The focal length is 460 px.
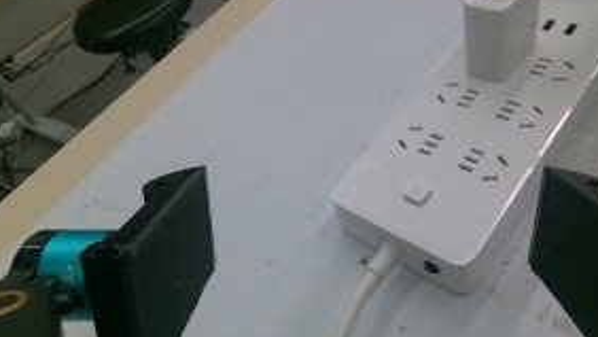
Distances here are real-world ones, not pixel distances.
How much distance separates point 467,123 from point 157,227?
0.218 m

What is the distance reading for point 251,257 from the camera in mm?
279

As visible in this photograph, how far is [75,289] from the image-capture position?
7.8 cm

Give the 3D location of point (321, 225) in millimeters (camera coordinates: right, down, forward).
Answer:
(14, 35, 279)

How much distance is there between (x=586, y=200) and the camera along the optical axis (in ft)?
0.273

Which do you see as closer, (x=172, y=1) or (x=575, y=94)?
(x=575, y=94)

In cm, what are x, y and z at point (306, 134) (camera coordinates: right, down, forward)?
(0.6, -2.4, 33.6)

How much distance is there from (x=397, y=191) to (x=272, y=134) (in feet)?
0.435

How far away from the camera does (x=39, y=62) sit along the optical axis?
7.244 feet

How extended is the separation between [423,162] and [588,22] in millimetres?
152

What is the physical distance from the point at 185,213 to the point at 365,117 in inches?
9.90

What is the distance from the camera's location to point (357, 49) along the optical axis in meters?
0.386

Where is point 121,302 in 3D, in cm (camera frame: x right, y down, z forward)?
(-2.7, 2.1, 7.2)

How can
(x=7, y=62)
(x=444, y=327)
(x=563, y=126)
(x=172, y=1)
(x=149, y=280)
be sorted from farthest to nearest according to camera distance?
1. (x=7, y=62)
2. (x=172, y=1)
3. (x=563, y=126)
4. (x=444, y=327)
5. (x=149, y=280)

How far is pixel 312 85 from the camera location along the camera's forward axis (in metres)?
0.372

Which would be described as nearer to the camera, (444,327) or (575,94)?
(444,327)

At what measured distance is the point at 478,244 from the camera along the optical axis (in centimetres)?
20.9

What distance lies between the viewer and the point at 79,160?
41.4 cm

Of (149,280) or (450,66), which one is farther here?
(450,66)

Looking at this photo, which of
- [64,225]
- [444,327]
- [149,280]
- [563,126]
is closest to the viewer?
[149,280]

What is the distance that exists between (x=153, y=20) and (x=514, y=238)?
43.06 inches

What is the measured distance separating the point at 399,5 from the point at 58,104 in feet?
5.969

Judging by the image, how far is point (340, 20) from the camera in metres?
0.423
